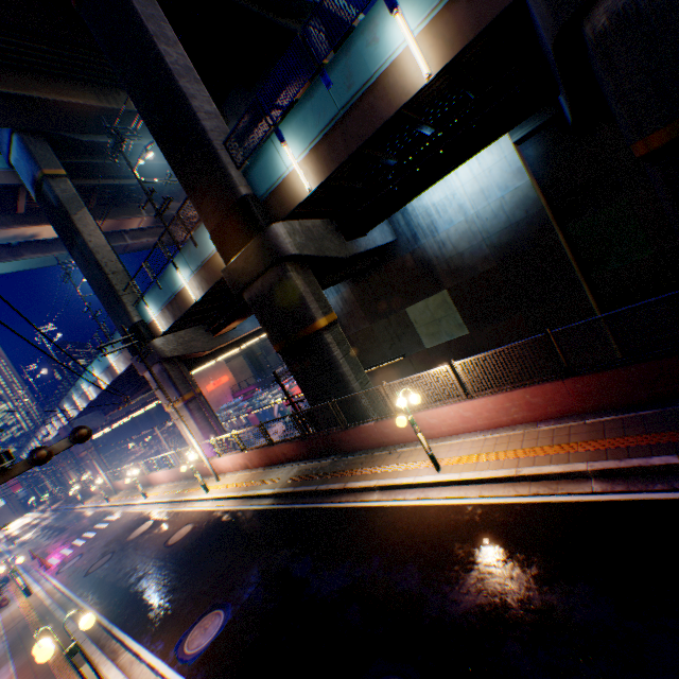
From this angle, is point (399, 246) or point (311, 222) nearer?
point (311, 222)

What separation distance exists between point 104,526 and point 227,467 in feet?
42.5

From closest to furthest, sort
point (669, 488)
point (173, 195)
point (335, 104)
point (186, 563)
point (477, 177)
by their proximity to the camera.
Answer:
point (669, 488) < point (335, 104) < point (186, 563) < point (477, 177) < point (173, 195)

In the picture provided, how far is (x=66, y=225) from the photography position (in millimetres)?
22375

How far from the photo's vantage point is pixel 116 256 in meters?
23.1

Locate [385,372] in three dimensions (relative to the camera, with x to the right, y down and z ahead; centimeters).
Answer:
(338, 245, 2488)

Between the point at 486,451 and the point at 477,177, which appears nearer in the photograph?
the point at 486,451

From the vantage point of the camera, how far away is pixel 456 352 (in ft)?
70.0

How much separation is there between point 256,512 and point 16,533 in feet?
194

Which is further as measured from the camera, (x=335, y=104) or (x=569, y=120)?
(x=569, y=120)

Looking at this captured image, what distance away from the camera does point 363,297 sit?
23.5 meters

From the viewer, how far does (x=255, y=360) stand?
221 feet

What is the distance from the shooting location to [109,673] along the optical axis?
28.0 ft

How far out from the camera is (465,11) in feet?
27.5

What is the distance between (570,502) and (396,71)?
453 inches

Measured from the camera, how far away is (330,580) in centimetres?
782

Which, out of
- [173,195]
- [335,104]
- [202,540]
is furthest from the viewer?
[173,195]

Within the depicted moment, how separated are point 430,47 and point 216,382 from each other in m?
56.4

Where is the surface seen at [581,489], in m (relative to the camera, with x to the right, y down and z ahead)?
(4.68, 2.90, 6.55)

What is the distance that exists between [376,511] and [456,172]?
54.3ft

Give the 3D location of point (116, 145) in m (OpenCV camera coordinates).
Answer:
(-12.21, -10.59, 18.56)

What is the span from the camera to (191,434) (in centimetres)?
1883

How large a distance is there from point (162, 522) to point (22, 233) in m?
26.5
